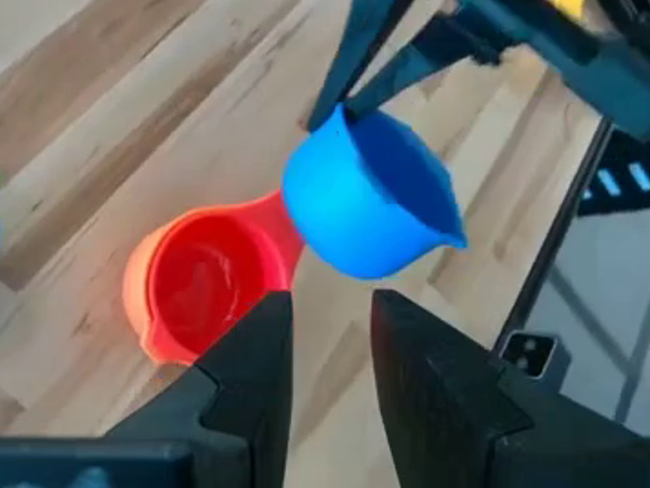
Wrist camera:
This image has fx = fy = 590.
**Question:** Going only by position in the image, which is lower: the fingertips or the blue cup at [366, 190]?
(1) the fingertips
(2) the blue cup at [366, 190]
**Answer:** 1

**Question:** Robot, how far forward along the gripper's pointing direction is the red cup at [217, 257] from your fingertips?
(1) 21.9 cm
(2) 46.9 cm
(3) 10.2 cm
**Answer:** 1

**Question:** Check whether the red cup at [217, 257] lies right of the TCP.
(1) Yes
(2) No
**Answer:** 2

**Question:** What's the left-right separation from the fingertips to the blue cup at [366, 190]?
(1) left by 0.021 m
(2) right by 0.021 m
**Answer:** 2

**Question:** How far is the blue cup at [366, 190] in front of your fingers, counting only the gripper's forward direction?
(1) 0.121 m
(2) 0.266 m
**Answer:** 1

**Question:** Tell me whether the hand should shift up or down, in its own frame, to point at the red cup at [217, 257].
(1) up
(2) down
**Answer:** 2

